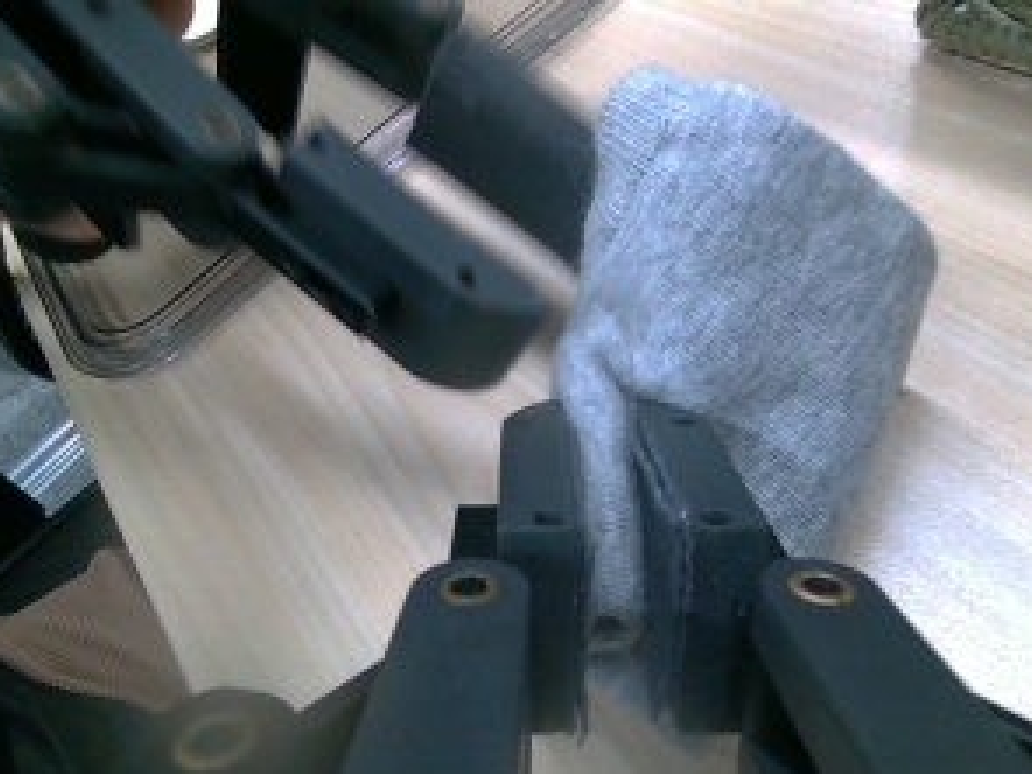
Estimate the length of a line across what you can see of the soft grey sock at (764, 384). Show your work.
Actual span ~ 4.1 cm
Opposite edges: (562, 347), (885, 407)
Span in pixels = sqrt((885 - 562)**2 + (407 - 347)**2) = 329 px
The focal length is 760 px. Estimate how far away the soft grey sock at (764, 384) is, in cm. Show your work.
Depth = focal length * actual span / span in pixels = 760 * 4.1 / 329 = 9.5 cm
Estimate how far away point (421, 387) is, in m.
0.16
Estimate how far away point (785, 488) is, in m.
0.09
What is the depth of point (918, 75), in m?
0.16
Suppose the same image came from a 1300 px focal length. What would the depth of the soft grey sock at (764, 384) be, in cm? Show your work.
Depth = focal length * actual span / span in pixels = 1300 * 4.1 / 329 = 16.2 cm
